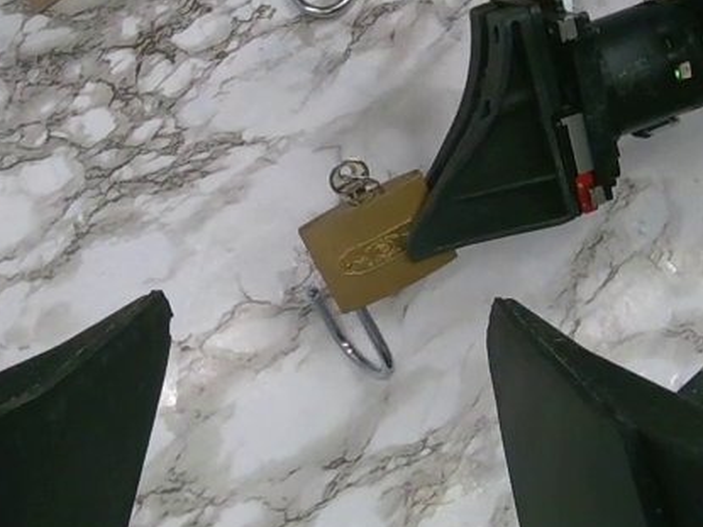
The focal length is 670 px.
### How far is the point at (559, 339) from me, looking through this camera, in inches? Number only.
4.6

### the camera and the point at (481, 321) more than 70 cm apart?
No

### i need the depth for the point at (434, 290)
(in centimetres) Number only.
41.1

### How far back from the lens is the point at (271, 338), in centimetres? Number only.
40.5

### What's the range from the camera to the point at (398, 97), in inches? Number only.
16.7

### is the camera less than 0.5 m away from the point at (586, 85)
Yes

